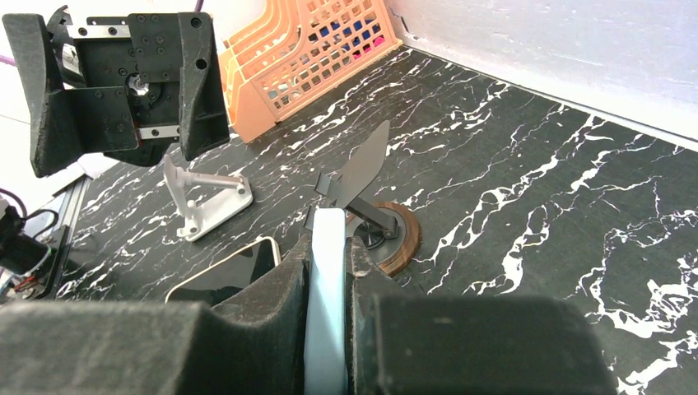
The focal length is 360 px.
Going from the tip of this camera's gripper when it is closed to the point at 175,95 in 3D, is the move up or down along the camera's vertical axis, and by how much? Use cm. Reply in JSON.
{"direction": "up", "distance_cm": 10.7}

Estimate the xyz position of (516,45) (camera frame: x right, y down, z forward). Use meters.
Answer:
(0.197, -0.184, 0.418)

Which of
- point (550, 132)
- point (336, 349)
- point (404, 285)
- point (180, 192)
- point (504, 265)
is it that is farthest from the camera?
point (180, 192)

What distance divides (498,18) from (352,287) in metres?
0.443

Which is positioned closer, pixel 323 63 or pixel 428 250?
pixel 428 250

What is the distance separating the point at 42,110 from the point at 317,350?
25.1 cm

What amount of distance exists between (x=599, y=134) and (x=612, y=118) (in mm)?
23

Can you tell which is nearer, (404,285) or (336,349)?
(336,349)

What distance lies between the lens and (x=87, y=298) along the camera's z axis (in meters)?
0.520

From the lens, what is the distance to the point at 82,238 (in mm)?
662

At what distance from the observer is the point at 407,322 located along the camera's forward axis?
33mm

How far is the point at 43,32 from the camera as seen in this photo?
24.4cm

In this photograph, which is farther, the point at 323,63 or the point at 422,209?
the point at 323,63

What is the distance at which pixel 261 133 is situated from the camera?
62.3cm

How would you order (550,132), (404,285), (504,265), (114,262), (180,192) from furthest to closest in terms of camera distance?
(114,262) → (180,192) → (550,132) → (404,285) → (504,265)

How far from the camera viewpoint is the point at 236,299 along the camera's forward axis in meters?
0.081

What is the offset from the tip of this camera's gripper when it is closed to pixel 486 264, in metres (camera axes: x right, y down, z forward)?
(0.122, 0.035, 0.147)

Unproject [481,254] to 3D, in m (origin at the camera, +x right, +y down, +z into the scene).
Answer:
(0.112, 0.046, 0.305)

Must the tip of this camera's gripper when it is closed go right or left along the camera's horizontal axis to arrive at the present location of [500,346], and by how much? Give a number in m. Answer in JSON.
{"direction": "right", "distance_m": 0.021}

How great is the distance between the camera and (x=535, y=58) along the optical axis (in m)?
0.404

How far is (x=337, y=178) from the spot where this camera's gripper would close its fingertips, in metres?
0.187

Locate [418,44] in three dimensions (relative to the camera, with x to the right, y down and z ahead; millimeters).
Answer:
(115, -263, 596)

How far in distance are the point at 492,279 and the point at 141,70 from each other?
324mm

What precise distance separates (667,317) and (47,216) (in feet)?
3.488

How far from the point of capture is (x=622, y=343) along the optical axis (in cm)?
22.4

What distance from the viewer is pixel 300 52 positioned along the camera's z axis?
1.873 ft

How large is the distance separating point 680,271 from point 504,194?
13.5cm
